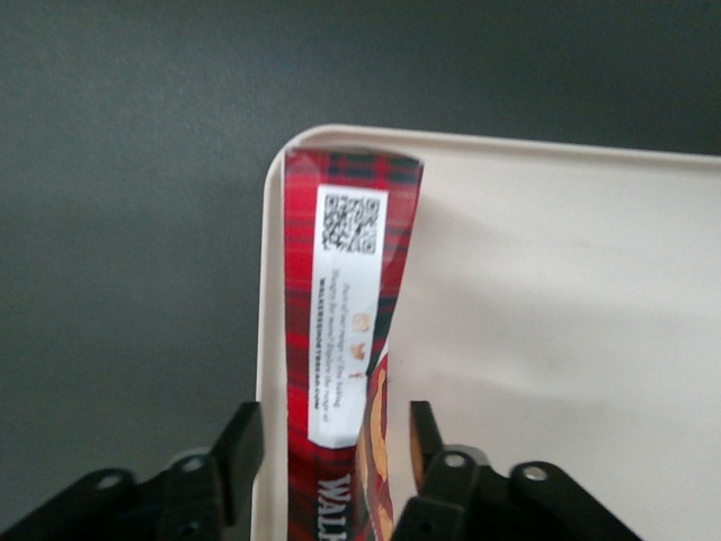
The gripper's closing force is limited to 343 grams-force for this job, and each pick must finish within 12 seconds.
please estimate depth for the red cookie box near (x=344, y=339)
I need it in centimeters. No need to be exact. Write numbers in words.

Twelve centimetres.

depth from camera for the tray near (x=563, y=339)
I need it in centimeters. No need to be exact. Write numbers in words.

Twenty-four centimetres.

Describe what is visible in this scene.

A red plaid Walkers box with a white label lies in the corner of a cream-coloured tray. The tray sits on a dark grey surface. Two black gripper fingers reach in from the bottom of the view, on either side of the box.

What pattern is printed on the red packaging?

Plaid

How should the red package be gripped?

Gently by its sides, without crushing it.

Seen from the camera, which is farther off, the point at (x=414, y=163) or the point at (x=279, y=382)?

The point at (x=279, y=382).

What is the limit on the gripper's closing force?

343 grams-force

